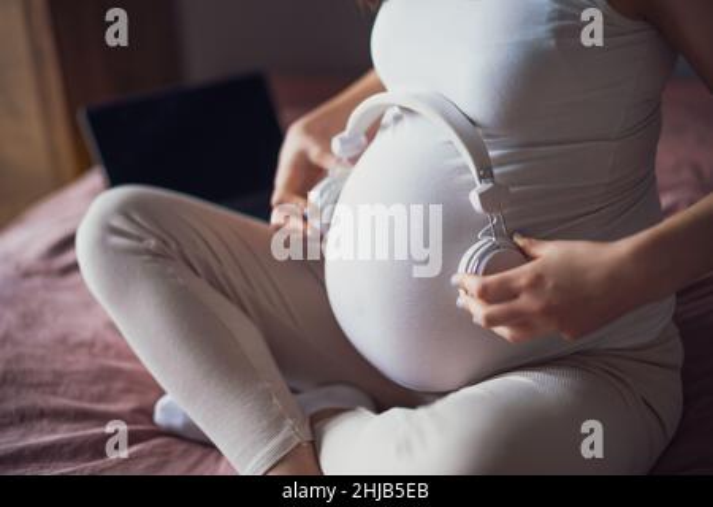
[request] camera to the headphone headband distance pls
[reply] 46.5in
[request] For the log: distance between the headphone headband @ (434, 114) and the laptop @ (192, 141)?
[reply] 35.7in
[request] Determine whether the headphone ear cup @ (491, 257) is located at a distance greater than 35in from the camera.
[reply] yes
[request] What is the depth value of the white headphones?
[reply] 45.3in
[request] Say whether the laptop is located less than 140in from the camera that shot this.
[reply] yes
